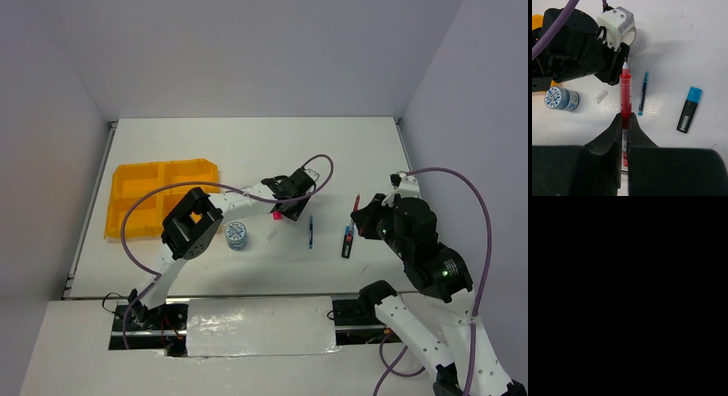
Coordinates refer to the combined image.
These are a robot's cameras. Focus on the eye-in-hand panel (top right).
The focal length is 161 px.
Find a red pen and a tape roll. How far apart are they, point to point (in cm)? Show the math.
Red pen: at (626, 87), depth ~ 12.7 cm
Tape roll: at (561, 99), depth ~ 42.2 cm
Difference across the image ~ 18.2 cm
Depth difference = 42.2 - 12.7 = 29.5 cm
Distance = sqrt(difference across the image**2 + depth difference**2) = sqrt(18.2**2 + 29.5**2) = 34.7 cm
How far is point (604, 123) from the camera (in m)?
0.440
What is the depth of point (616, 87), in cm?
44.6
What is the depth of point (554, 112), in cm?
51.0
